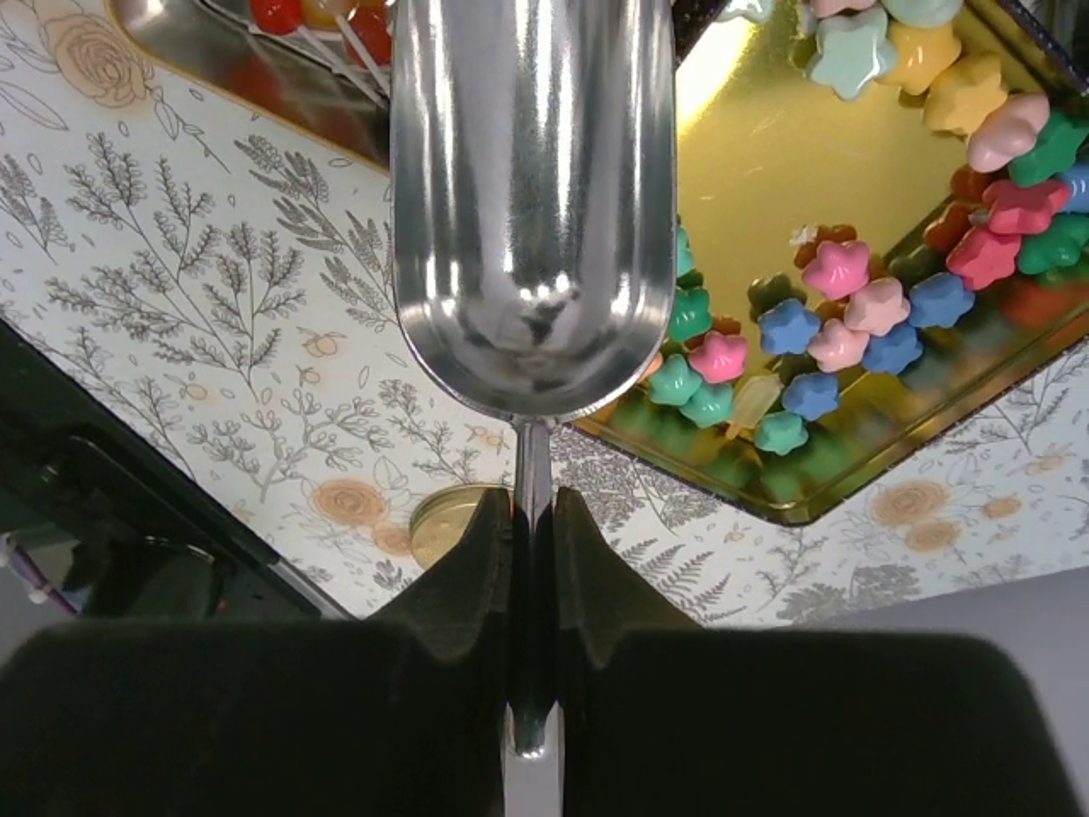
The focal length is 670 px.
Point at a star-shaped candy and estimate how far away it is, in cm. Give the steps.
Pixel: (851, 307)
Edges: (861, 287), (891, 329)
Apparent size = sqrt((891 - 861)^2 + (329 - 287)^2) = 52 px
Physical size ≈ 2.0 cm
Distance from the camera = focal length * physical size / apparent size = 670 * 2.0 / 52 = 25.8 cm
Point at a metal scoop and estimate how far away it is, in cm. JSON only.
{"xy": [530, 205], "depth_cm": 12.0}
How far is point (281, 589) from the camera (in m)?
0.412
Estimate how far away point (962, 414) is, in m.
0.251
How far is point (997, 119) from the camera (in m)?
0.200
